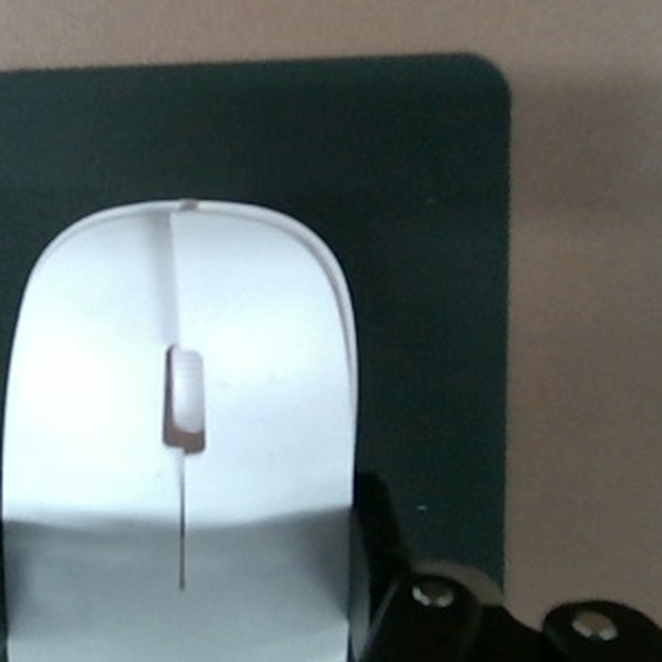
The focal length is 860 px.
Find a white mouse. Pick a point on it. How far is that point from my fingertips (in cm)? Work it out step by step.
Where the fingertips would meet: pixel (184, 545), depth ≈ 16.4 cm
White mouse: pixel (183, 383), depth ≈ 13.8 cm
Ahead = object depth - fingertip depth = 13.8 - 16.4 = -2.6 cm
Right of the fingertips ≈ 0.2 cm
Down from the fingertips ≈ -3.6 cm
Distance = √(ahead² + right² + down²) = √((-2.6)² + 0.2² + (-3.6)²) = 4.4 cm
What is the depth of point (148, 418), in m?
0.14
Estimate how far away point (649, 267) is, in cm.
19.6
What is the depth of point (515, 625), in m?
0.12
